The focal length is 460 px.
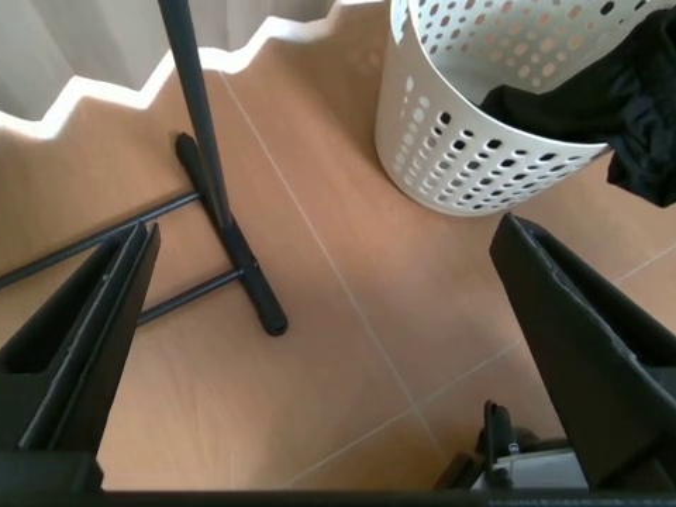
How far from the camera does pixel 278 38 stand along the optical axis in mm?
995

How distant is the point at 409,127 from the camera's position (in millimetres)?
703

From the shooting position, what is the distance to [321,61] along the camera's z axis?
0.992m

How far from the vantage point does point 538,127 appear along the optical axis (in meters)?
0.691

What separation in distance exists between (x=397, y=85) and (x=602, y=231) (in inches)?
21.29

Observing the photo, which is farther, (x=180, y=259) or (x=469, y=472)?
(x=180, y=259)

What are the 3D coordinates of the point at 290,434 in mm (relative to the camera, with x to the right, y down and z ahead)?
(-77, 292, 736)

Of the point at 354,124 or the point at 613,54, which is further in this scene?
the point at 354,124

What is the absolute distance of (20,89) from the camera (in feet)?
2.403

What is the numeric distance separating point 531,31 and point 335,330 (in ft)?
2.116

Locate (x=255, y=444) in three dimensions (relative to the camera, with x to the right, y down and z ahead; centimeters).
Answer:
(-13.2, 30.5, 72.3)

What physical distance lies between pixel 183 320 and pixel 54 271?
0.819 feet

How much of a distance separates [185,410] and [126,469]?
12.3 centimetres

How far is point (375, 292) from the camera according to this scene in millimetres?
836

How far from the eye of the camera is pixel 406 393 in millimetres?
785

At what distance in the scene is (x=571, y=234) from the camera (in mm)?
925

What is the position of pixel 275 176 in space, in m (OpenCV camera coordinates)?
(-0.123, -0.149, 0.884)

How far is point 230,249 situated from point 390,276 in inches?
11.52

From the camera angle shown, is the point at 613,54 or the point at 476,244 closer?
the point at 613,54

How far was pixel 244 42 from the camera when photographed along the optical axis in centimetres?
95.2

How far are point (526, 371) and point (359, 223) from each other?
1.269ft
